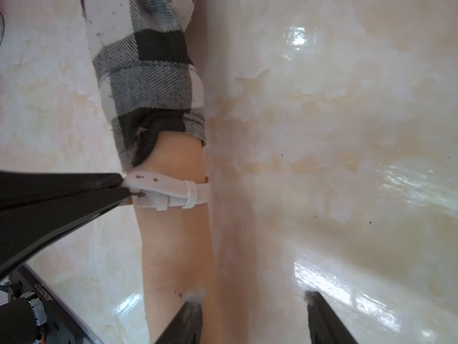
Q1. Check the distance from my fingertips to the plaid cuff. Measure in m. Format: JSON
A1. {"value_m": 0.117}

